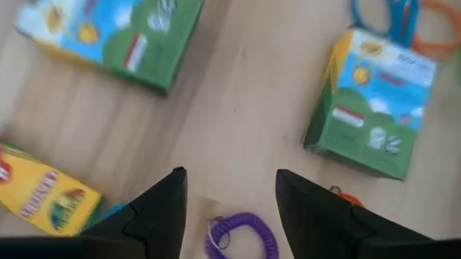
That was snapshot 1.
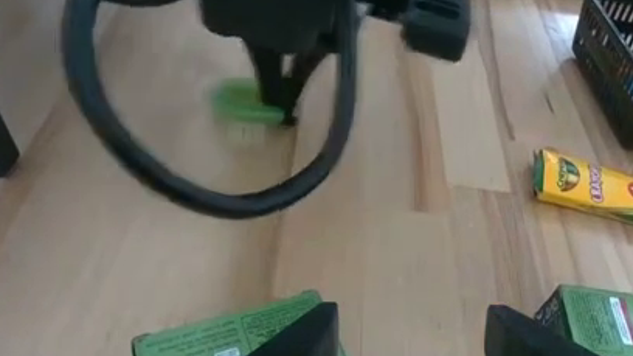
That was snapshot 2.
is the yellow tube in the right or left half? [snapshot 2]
right
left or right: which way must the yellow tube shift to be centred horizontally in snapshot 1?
right
